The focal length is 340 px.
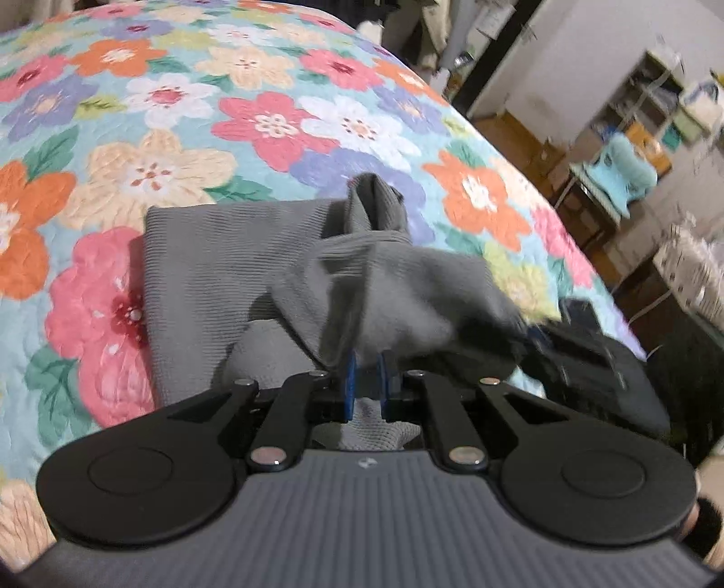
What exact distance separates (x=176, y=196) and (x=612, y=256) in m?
2.730

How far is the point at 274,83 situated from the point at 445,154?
27.9 cm

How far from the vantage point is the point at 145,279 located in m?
0.187

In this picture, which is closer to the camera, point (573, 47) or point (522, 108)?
point (573, 47)

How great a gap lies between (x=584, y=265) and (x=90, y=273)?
627 millimetres

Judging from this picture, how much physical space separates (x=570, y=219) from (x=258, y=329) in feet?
7.127

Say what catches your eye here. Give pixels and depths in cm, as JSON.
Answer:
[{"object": "grey garment", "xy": [217, 272], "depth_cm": 21.5}, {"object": "chair", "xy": [607, 181], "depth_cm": 147.4}, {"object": "floral quilt", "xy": [190, 136], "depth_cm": 29.8}]

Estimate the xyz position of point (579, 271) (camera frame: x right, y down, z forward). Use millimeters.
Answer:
(332, -17, 452)

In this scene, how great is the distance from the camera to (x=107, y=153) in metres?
0.243

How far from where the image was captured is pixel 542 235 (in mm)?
461

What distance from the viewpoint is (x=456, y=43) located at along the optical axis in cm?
136.1

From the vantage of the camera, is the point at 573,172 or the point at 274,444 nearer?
the point at 274,444

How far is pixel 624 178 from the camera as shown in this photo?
1433 millimetres

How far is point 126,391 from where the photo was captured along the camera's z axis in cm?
16.6

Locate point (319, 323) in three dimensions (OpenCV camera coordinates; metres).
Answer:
(-0.025, 0.023, 0.184)

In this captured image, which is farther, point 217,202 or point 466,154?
point 466,154

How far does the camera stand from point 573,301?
0.403 metres

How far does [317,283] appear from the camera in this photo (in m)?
0.193
